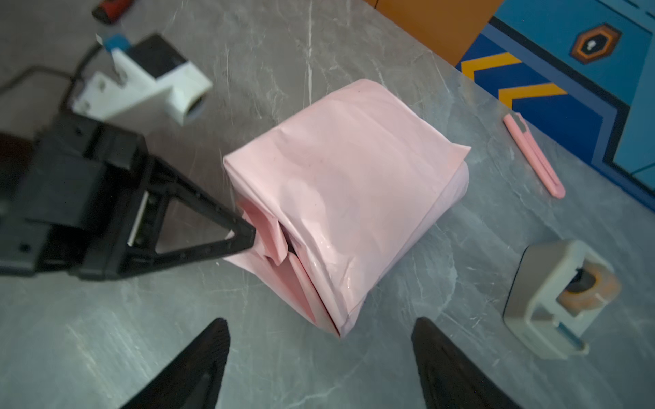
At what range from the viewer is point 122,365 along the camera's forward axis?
0.179 m

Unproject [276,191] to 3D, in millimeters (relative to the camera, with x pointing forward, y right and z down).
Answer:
(174, -33, -4)

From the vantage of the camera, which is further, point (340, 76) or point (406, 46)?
point (406, 46)

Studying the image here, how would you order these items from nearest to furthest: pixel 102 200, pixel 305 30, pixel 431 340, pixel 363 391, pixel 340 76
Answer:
pixel 431 340, pixel 102 200, pixel 363 391, pixel 340 76, pixel 305 30

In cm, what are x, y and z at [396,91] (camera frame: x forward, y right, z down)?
(37.2, 12.4, -16.1)

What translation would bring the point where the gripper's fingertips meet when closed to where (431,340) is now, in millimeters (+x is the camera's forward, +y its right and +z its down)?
(-14, 40, -4)

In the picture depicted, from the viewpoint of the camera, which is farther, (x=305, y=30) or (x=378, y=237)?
(x=305, y=30)

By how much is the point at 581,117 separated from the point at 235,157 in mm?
536

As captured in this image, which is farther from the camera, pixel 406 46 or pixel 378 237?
pixel 406 46

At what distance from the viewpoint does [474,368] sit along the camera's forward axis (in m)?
0.065

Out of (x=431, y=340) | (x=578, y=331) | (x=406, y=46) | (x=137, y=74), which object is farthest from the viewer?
(x=406, y=46)

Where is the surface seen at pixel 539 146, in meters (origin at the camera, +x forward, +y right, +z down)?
(0.382, 0.365, -0.080)

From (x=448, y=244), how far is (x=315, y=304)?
0.633ft

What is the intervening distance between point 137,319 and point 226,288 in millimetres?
71

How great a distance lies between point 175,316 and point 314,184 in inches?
6.32

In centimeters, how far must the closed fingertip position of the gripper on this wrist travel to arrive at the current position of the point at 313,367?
13.9

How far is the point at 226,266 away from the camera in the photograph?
8.69 inches

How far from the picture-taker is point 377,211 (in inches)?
7.30

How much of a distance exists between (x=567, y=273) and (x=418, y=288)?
0.151m

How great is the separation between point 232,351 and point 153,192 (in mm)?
142

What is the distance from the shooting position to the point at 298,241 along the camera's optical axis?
0.166 m

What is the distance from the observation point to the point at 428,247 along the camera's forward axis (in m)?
0.268

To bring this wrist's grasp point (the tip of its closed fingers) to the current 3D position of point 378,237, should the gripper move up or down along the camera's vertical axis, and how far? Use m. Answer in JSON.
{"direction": "up", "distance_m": 0.022}

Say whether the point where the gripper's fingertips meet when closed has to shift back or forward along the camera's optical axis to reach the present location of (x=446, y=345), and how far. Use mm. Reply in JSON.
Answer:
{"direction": "back", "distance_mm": 20}

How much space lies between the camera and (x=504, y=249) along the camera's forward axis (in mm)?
287

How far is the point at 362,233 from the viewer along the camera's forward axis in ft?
0.573

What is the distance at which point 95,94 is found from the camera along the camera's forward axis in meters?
0.137
